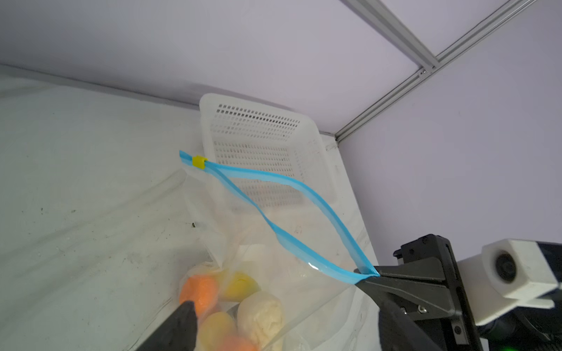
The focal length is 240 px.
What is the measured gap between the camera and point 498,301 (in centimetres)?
17.9

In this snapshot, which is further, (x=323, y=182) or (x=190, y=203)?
(x=323, y=182)

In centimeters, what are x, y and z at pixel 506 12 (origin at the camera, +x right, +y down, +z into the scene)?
(57.2, -38.5, 58.2)

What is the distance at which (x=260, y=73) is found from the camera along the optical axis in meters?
0.583

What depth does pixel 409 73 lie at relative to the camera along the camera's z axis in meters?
0.749

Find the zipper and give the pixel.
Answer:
(295, 245)

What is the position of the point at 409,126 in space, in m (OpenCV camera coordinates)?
(0.432, -0.152, 0.777)

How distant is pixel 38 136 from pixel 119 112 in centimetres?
12.9

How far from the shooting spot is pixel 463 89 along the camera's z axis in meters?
0.663

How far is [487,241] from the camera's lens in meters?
0.619

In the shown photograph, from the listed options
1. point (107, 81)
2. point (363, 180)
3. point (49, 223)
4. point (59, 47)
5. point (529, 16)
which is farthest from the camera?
point (363, 180)

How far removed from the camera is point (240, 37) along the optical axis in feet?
1.599

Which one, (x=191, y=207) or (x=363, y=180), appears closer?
(x=191, y=207)

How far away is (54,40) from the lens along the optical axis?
412mm

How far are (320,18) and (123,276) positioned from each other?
574mm

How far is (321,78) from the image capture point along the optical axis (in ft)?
2.152

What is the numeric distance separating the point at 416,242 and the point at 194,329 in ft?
0.800

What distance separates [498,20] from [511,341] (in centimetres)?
72.1
